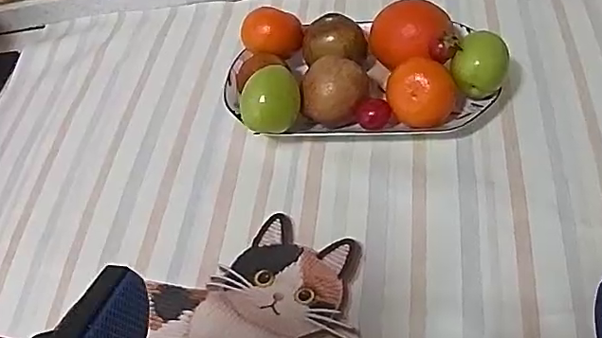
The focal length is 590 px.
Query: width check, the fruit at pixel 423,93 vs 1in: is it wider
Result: yes
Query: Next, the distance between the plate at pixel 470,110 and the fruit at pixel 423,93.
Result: Just about 6.2cm.
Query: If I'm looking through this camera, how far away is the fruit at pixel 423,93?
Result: It's about 51.3cm away.
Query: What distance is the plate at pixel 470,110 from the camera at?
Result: About 54.9cm from the camera.
